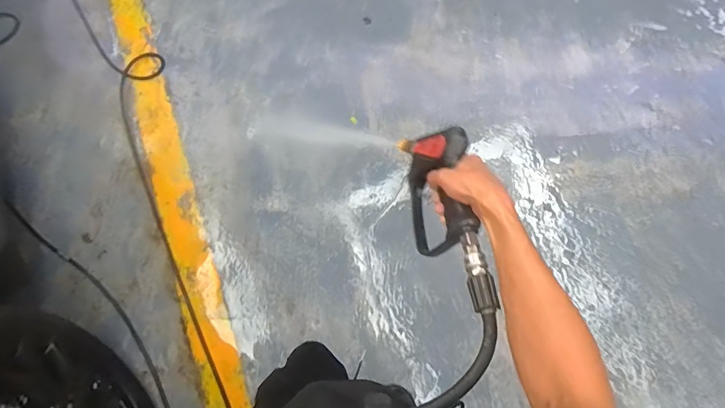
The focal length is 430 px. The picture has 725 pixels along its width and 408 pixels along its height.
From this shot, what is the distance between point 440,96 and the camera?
1810mm

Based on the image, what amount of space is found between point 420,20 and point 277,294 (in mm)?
1327

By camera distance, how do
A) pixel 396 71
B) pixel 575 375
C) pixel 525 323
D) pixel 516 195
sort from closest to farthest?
pixel 575 375 → pixel 525 323 → pixel 516 195 → pixel 396 71

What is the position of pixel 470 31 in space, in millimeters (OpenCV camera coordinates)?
(469, -750, 1884)

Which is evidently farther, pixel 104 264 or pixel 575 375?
pixel 104 264

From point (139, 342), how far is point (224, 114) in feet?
3.159

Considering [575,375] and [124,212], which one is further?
[124,212]

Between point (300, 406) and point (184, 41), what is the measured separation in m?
1.868

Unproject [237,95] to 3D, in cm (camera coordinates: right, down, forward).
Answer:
(-54.8, -47.4, 189.3)

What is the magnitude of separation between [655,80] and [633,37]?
20.5 cm

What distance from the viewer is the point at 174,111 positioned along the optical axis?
187.5cm

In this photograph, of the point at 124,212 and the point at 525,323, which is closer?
the point at 525,323

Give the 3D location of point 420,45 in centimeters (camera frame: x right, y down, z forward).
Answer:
(25.3, -69.4, 189.6)

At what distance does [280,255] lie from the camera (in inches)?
64.83

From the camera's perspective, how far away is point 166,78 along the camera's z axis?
1952 millimetres

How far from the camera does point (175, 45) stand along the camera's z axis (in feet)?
6.588

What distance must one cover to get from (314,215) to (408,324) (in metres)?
0.540

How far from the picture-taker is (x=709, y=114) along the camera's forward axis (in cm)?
170.0

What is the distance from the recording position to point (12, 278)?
1.345 meters

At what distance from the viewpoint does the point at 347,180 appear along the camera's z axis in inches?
67.70

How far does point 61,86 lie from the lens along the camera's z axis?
2011mm

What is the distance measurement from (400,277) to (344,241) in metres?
0.257

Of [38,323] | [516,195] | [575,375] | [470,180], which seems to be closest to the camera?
[575,375]
